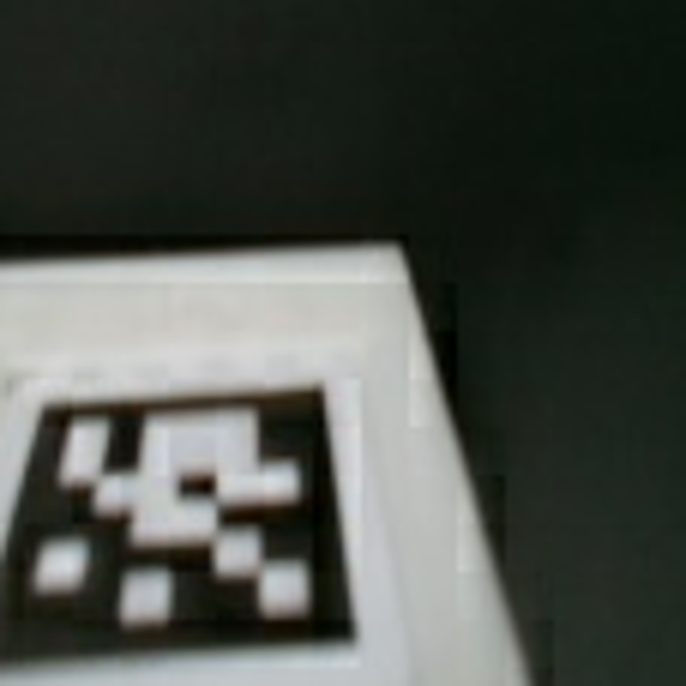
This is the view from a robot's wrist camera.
Report the depth value at the spot at <406, 93>.
That's 8.4cm.

Depth reading at the spot at <556, 33>?
Close to 8.5cm.

What's the range from the camera to the spot at <466, 297>?
About 8.9cm.

In this picture, how far from the camera is the spot at <508, 376>?
The camera is 9.1cm from the spot at <508, 376>.

Report the depth value at the spot at <195, 87>.
Somewhere near 8.2cm.

The spot at <544, 129> — depth?
About 8.6cm.

